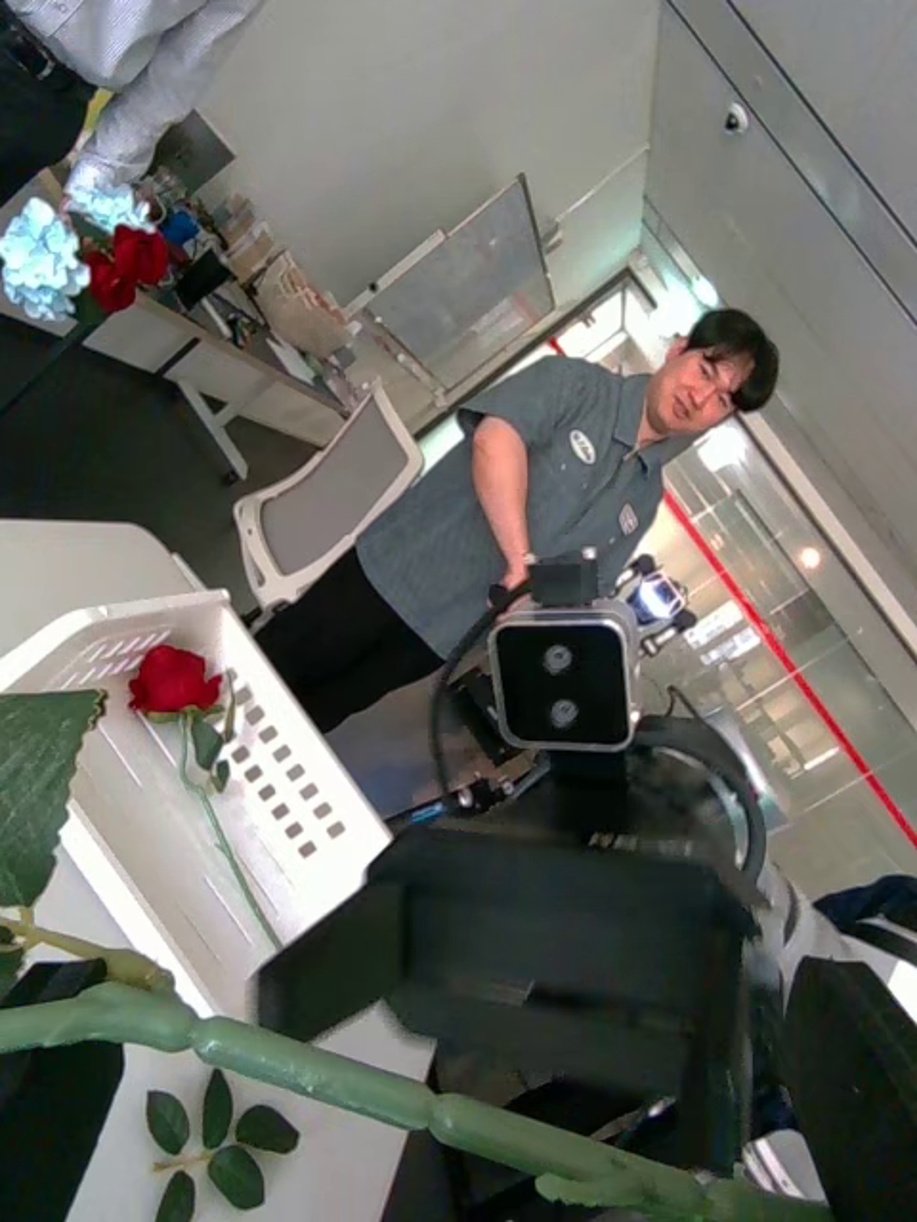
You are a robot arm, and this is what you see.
If the image centre were the origin and the x-axis pointed right, would the broad leaf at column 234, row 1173's x value be positive or negative? Negative
If you swept your eyes up from the bottom edge of the picture, which of the red rose at column 163, row 676 or the broad leaf would you come to first? The broad leaf
Would a positive result for the width of the red rose at column 163, row 676 minus the width of the broad leaf indicate a calculation mistake? No
Suppose a gap were cut just big enough for the broad leaf to drop through. Could the red rose at column 163, row 676 be dropped through it? No
